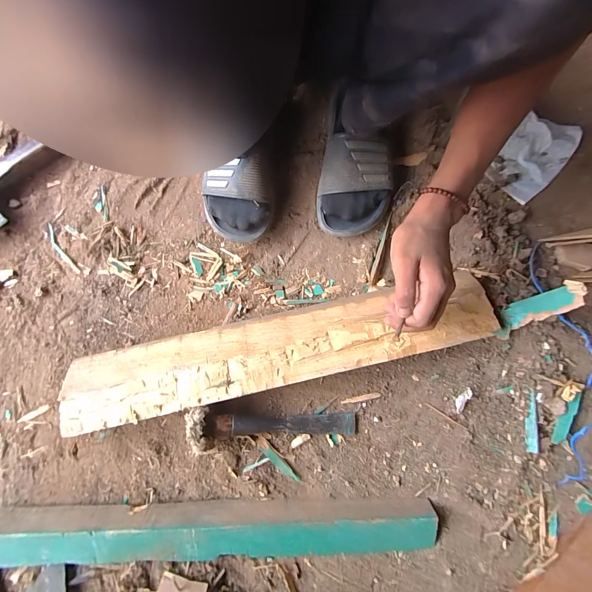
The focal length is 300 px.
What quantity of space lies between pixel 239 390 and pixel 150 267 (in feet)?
0.767

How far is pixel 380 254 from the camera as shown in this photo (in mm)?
454

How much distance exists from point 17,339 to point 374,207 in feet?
1.814

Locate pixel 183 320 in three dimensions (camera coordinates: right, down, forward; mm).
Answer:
(-164, 36, 440)

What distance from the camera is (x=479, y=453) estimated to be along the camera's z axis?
1.269 ft

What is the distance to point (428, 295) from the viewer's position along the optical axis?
0.293 m

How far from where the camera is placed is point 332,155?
0.436m

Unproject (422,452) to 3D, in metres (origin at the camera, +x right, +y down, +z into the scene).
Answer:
(0.165, 0.205, 0.395)

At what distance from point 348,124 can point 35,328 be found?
51.7cm

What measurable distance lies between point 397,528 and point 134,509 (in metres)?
0.324

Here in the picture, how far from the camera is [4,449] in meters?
0.400

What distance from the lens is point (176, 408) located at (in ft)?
1.206

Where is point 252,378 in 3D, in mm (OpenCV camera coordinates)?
(-55, 102, 374)

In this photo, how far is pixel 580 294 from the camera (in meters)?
0.338

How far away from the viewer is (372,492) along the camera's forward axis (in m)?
0.384

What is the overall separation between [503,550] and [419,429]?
0.157m

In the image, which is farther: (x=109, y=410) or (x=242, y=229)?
(x=242, y=229)

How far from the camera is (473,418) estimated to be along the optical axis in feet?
1.320

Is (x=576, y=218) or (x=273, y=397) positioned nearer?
(x=273, y=397)

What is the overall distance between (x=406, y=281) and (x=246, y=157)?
0.917 ft
